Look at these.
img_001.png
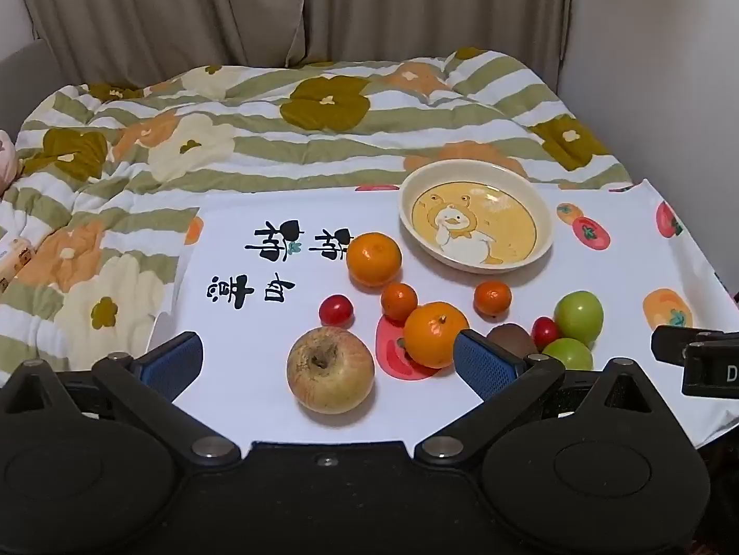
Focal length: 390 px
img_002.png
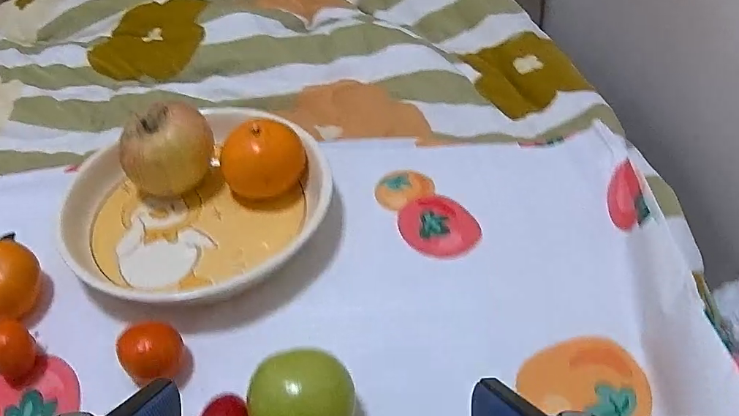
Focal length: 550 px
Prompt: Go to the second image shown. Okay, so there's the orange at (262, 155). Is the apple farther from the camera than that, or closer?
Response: Closer

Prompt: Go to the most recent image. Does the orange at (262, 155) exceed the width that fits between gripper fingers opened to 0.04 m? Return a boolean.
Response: True

